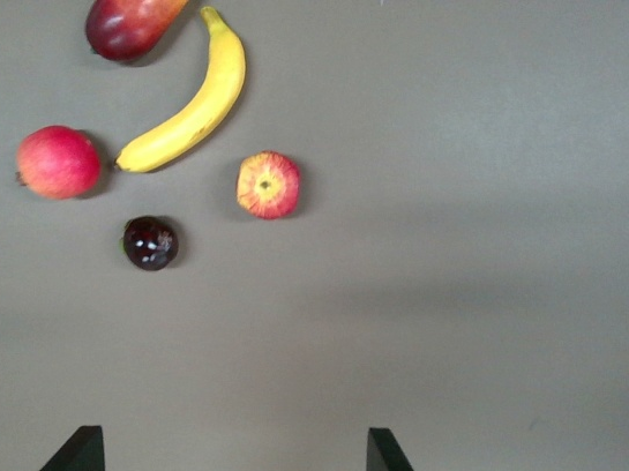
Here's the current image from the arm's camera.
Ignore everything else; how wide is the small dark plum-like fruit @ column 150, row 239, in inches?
Something like 2.4in.

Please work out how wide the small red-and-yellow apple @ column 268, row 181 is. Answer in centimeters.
Probably around 6.2cm.

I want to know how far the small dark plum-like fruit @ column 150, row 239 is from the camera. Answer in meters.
0.475m or so.

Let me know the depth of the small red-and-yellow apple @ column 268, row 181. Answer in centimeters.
44.5cm.

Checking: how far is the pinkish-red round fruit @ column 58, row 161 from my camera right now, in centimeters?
It's about 44.7cm away.

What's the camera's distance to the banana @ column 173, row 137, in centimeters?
About 46.3cm from the camera.

